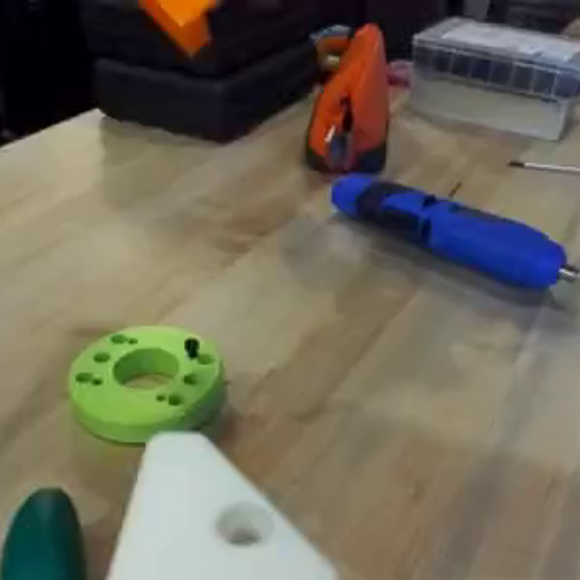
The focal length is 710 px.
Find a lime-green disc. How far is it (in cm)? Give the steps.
Location: (148, 371)
Endpoints: (73, 402), (221, 362)
Span in the image = √((221 - 73)² + (402 - 362)²) = 153 px
True span ≈ 8.5 cm
Depth = focal length × true span / span in the image = 710 × 8.5 / 153 = 39.4 cm
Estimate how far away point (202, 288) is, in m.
0.52
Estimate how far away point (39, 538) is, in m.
0.30
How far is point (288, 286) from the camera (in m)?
0.53
